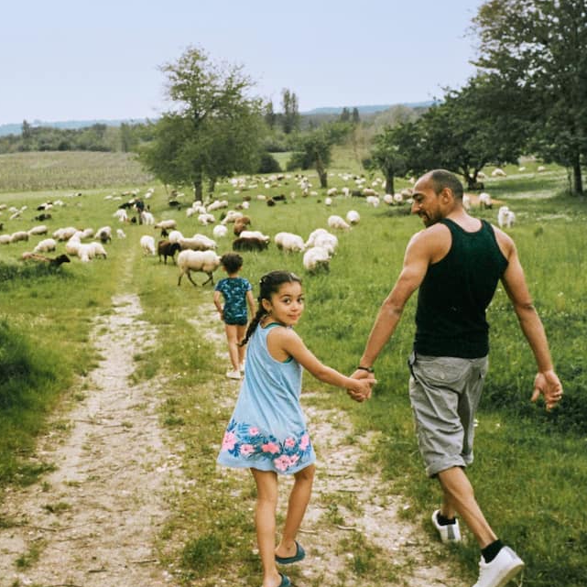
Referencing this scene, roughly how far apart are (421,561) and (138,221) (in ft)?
122

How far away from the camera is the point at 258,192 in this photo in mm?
53354

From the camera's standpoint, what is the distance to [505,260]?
4263 millimetres

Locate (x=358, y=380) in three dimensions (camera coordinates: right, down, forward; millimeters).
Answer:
(445, 595, 4272)

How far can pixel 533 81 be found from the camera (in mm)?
29761

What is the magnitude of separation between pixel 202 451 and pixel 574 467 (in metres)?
3.63

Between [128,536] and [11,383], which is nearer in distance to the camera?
[128,536]

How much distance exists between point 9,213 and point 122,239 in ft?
65.8

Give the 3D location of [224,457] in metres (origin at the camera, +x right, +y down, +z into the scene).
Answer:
(-0.45, 1.08, 4.11)

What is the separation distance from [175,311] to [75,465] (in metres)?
7.56

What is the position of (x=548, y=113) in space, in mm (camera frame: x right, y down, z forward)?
(11780, -8349, 28966)

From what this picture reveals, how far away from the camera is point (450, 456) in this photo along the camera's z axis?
163 inches

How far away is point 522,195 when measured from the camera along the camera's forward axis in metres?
33.9

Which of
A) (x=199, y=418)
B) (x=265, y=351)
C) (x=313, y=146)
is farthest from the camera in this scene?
(x=313, y=146)

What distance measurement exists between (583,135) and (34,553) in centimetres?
2754

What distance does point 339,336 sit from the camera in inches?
405

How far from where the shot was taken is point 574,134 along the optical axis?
27.4m

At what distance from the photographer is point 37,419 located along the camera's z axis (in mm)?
7443

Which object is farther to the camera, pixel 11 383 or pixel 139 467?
pixel 11 383

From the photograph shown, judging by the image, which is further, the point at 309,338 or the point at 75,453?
the point at 309,338

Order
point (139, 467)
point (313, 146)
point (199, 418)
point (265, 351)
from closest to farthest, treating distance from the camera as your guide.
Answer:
point (265, 351), point (139, 467), point (199, 418), point (313, 146)

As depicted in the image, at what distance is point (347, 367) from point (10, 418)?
437 cm

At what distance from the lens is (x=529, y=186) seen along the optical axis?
39.2 metres
